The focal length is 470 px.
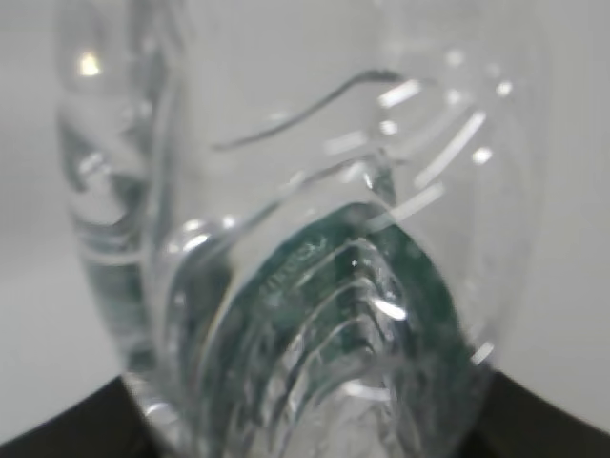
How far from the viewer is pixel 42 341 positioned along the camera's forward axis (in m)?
0.306

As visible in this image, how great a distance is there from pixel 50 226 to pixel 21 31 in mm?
115

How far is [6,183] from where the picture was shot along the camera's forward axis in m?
0.268

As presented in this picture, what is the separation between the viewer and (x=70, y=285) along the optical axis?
1.039 ft

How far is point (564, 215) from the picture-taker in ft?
1.121

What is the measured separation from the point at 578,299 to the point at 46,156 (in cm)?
36.0

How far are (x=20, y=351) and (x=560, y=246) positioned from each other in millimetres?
369

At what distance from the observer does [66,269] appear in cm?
31.2

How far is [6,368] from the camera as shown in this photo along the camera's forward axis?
28.9 cm

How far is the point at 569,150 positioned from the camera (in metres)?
0.353

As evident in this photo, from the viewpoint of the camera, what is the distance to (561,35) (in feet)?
1.233

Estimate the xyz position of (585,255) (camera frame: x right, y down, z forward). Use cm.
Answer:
(19.5, 3.0, 33.0)

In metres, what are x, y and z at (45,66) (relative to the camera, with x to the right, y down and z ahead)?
(-0.152, -0.085, 0.275)

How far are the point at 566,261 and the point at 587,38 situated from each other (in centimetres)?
17.8

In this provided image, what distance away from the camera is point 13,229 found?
277 millimetres

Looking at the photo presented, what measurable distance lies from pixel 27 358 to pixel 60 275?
0.179 feet

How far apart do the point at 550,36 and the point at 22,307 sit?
43.0 cm

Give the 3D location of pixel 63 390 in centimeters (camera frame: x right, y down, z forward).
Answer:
(-16.8, 12.3, 32.6)
